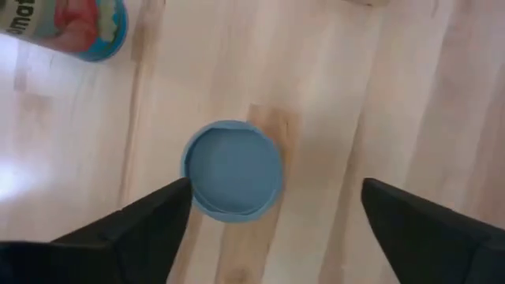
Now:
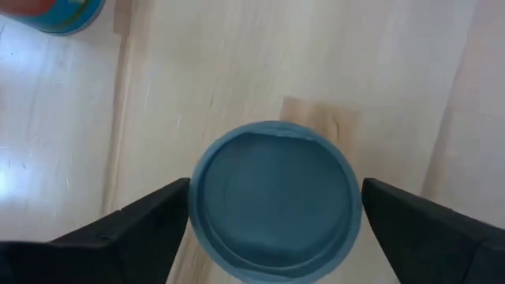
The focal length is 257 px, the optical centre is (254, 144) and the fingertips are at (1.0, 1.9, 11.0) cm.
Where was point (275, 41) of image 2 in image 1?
[244, 63]
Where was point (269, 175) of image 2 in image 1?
[232, 156]
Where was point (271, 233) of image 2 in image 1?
[234, 193]
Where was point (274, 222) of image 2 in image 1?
[235, 186]
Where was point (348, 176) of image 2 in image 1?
[280, 155]
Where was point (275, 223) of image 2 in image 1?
[236, 187]
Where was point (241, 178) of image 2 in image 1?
[214, 158]
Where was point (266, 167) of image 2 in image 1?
[230, 151]
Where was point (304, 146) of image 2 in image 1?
[249, 136]
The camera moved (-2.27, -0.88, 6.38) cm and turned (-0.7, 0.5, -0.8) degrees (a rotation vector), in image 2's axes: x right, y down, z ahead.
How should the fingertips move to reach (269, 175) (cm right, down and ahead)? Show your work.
Match in image 1: (232, 156)
Lens distortion: small
With the camera's turn undone = (232, 156) rotated by (0.7, -0.5, 0.8) degrees = (230, 153)
Shift in x = 230 - 269 = -39 px
Pixels from centre = 230 - 254 = -24 px
Depth = (focal length * move right - pixels from centre * move ahead) / shift = (257 * (-2.27) - (-24) * 6.38) / (-39) = (-583.39 - (-153.12)) / (-39) = -430.27 / (-39) = 11.0 cm
Right of the camera = (x - centre x) * depth / focal length = (269 - 254) * 11.0 / 257 = 0.6 cm
Down from the camera = (y - centre y) * depth / focal length = (175 - 144) * 11.0 / 257 = 1.3 cm
From the fingertips = (right, down, depth) - fingertips = (0.6, 1.3, 11.0) - (1.0, 1.9, 11.0) = (-0.4, -0.6, 0.0) cm
Between the fingers? yes
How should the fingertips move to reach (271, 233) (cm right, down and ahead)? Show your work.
Match in image 1: (234, 193)
Lens distortion: small
With the camera's turn undone = (234, 193) rotated by (0.7, -0.5, 0.8) degrees = (231, 189)
Shift in y = 189 - 233 = -44 px
Pixels from centre = 189 - 144 = 45 px
Depth = (focal length * move down - pixels from centre * move ahead) / shift = (257 * (-0.88) - 45 * 6.38) / (-44) = (-226.16 - 287.1) / (-44) = -513.26 / (-44) = 11.7 cm
Right of the camera = (x - centre x) * depth / focal length = (271 - 254) * 11.7 / 257 = 0.8 cm
Down from the camera = (y - centre y) * depth / focal length = (233 - 144) * 11.7 / 257 = 4.1 cm
From the fingertips = (right, down, depth) - fingertips = (0.8, 4.1, 11.7) - (1.0, 1.9, 11.0) = (-0.2, 2.2, 0.7) cm
Between the fingers? no
